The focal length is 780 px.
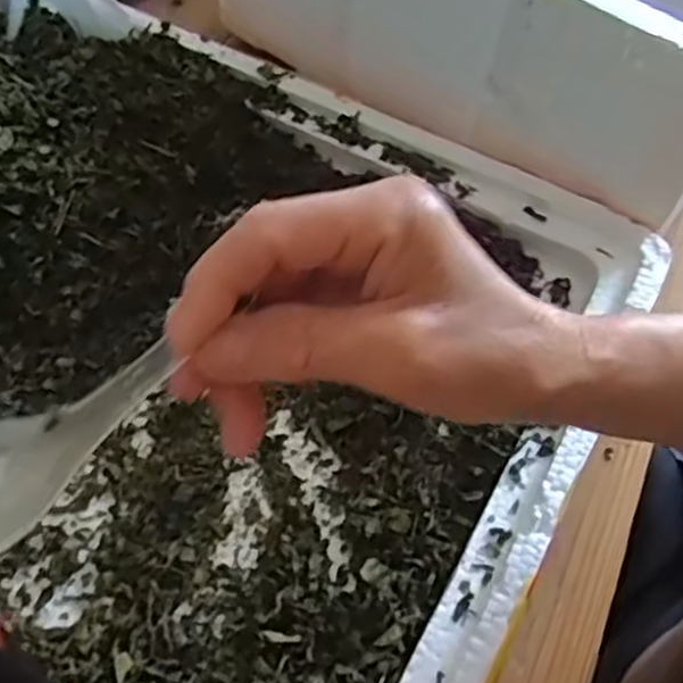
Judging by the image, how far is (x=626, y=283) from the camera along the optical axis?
42.0 cm

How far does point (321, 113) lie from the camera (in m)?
0.494

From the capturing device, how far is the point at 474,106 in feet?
1.545

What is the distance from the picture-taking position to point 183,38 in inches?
20.33

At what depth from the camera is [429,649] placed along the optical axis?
1.100 ft

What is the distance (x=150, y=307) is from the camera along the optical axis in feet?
1.441

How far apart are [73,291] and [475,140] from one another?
0.262m

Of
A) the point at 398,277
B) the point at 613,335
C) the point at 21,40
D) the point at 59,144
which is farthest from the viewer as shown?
the point at 21,40

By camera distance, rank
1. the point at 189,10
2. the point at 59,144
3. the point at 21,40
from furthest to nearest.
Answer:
the point at 189,10 > the point at 21,40 > the point at 59,144

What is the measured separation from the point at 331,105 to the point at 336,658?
32.1cm

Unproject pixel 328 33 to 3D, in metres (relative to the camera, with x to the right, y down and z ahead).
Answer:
(-0.008, -0.212, 0.517)

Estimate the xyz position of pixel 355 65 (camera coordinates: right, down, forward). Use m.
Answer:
(0.010, -0.193, 0.525)

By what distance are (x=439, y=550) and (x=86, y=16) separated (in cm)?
36.4

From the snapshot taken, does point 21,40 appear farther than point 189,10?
No

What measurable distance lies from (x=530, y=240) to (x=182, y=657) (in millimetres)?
285

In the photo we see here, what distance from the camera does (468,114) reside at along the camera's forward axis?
0.480 meters

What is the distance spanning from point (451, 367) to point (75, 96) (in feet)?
1.035

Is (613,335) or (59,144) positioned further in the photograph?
(59,144)

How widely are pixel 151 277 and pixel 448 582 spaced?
0.226 m

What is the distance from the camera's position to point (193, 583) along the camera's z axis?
36.5cm

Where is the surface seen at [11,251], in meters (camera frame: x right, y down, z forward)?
(-0.171, -0.048, 0.407)

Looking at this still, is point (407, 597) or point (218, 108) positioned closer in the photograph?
point (407, 597)

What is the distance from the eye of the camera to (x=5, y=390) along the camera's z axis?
0.409m
